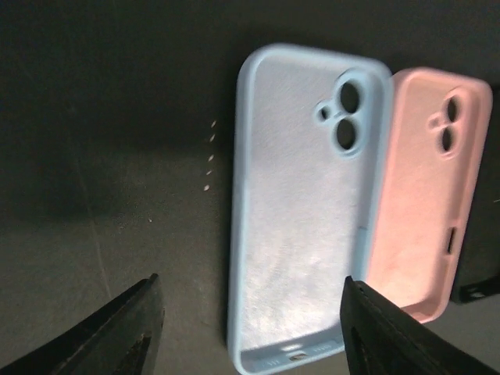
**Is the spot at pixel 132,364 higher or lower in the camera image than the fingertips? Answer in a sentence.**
The spot at pixel 132,364 is lower in the camera image.

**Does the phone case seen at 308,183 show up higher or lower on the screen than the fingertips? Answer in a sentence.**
In the picture, the phone case seen at 308,183 appears higher than the fingertips.

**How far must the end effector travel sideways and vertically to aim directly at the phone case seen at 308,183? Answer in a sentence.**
Pointing the fingers straight at the phone case seen at 308,183 calls for a shift of 2.6 centimetres to the right and 1.1 centimetres up.

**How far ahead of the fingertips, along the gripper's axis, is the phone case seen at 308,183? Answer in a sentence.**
The axial distance from the jaws to the phone case seen at 308,183 is 6.2 centimetres.

